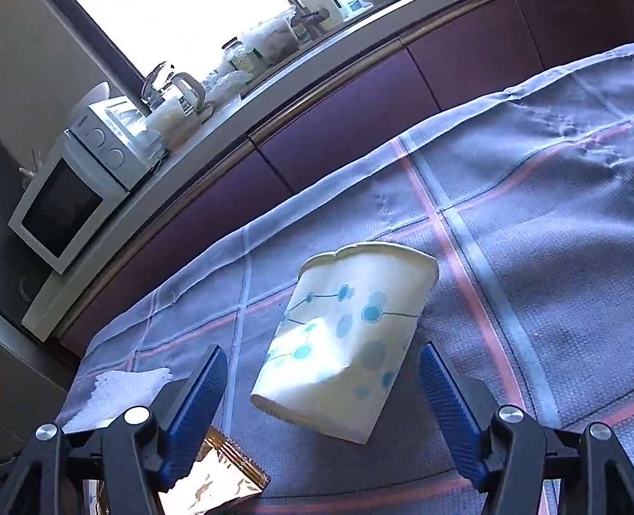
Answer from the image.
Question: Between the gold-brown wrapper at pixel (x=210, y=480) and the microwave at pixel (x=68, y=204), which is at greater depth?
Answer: Farther: the microwave

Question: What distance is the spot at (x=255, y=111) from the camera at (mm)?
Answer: It's about 535 mm away.

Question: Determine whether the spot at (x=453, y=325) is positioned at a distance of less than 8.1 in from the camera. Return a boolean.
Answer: true

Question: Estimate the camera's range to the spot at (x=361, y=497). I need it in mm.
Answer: About 115 mm from the camera.

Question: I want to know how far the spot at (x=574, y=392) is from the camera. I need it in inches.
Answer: Maybe 3.6 in.

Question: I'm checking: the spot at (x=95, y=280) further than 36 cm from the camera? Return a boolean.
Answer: true

